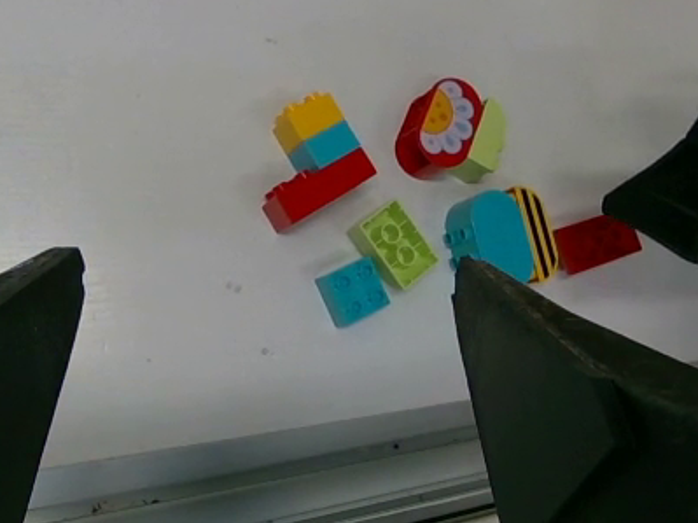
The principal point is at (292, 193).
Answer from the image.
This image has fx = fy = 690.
What are the camera-frame x, y, z coordinates of the green square, in m? The axes are x right, y down, z forward. (0.058, 0.026, 0.422)
